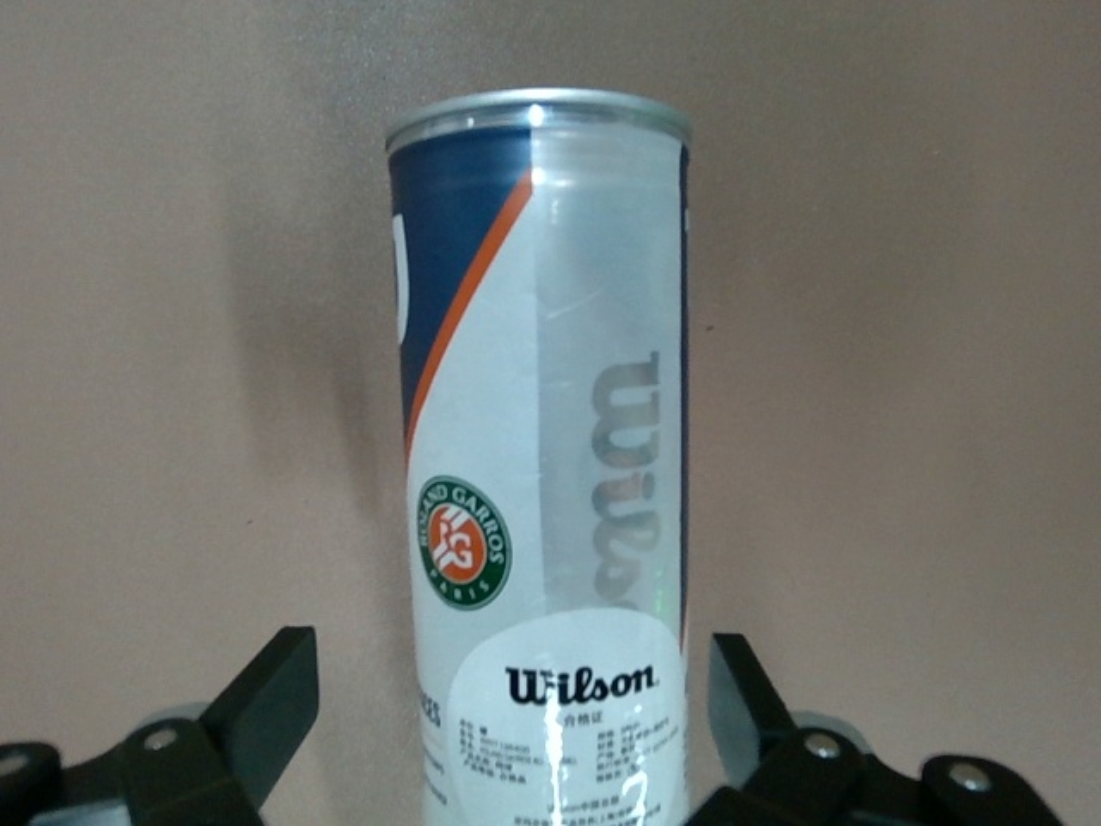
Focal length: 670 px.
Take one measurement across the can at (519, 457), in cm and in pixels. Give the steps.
True size ≈ 6.5 cm
Opposite edges: (406, 457), (683, 457)
Size in pixels = 683 - 406 = 277 px
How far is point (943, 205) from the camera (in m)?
0.221
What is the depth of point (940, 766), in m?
0.099
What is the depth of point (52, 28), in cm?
18.8
